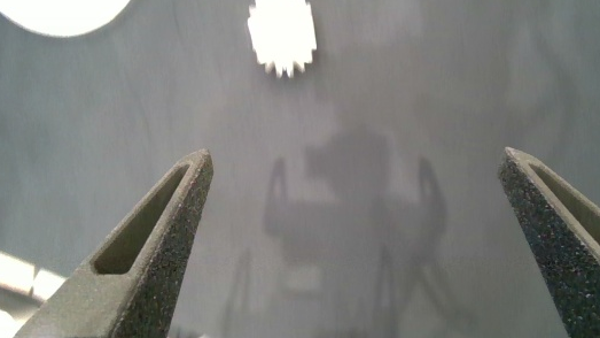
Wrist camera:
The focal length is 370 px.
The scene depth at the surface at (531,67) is 24.3cm.
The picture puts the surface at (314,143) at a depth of 27.0cm.
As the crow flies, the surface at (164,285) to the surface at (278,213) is 19.2cm.
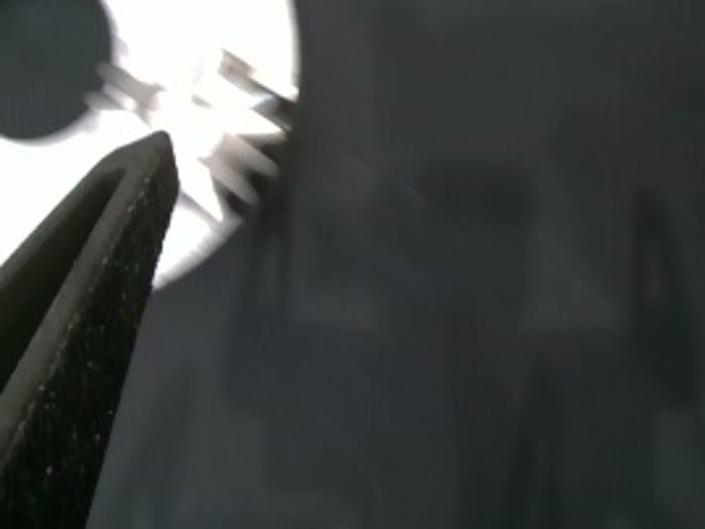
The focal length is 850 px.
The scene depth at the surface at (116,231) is 10.7cm.
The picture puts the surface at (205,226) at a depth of 23.4cm.
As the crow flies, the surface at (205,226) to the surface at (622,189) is 11.4cm.
